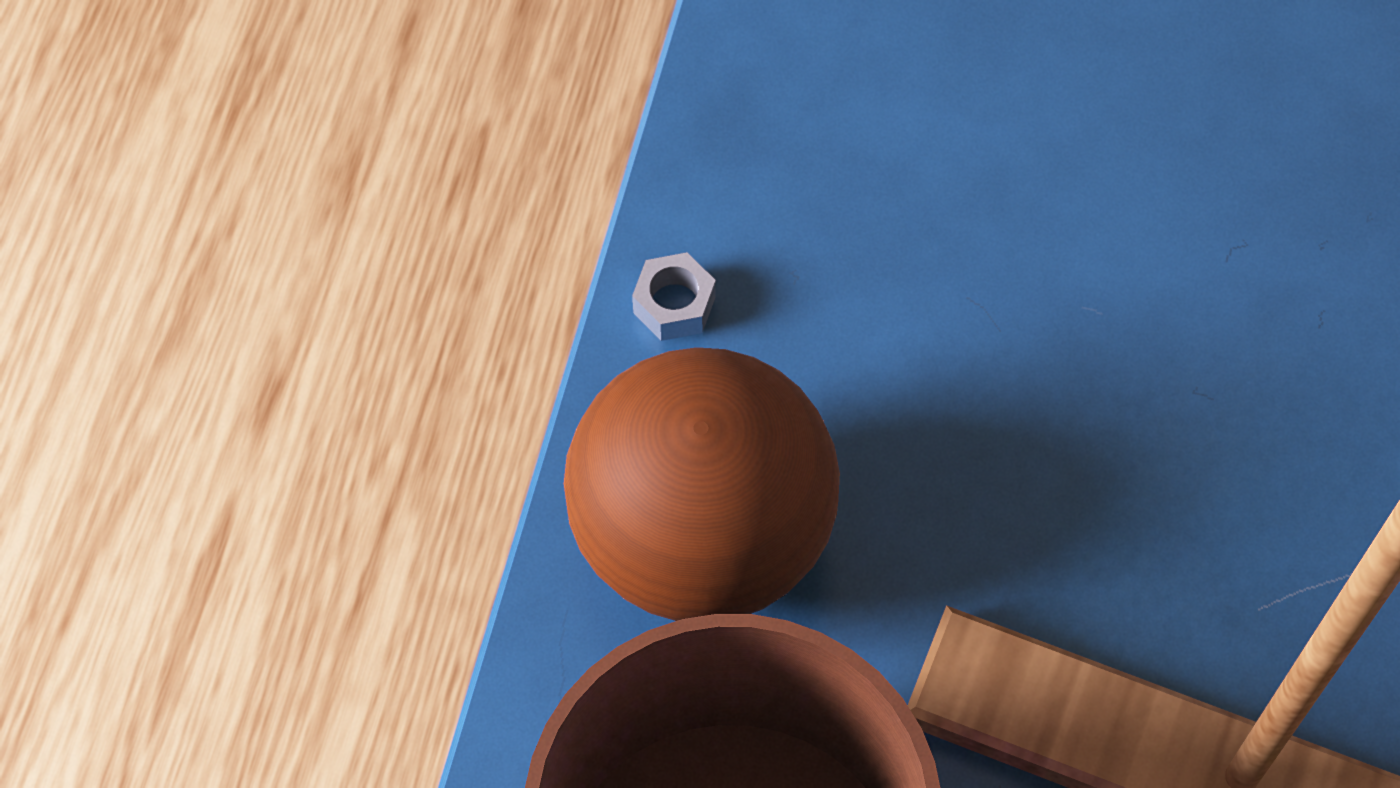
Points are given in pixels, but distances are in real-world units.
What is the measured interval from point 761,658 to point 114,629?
3.255ft

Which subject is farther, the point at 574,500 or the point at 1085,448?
the point at 1085,448

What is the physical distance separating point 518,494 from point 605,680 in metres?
0.976

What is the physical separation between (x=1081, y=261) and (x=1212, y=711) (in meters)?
0.132

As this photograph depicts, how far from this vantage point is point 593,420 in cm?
58.6

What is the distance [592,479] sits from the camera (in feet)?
1.899

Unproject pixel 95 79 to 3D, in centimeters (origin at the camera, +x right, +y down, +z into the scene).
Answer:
(-40.0, -20.8, 164.1)

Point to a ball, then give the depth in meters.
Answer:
(701,484), 0.567 meters

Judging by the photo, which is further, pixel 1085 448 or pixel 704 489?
pixel 1085 448

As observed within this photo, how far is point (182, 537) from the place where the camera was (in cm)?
150.2

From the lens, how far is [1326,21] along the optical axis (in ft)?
2.278

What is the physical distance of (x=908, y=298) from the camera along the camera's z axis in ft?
2.161

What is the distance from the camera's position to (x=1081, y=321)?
65.5 cm

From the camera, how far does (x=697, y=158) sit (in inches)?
26.66

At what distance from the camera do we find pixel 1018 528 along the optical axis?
0.630 metres

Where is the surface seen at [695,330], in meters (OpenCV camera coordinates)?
(-0.001, -0.017, 0.652)

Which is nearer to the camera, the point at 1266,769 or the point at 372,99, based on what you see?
the point at 1266,769

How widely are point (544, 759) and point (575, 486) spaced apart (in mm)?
80
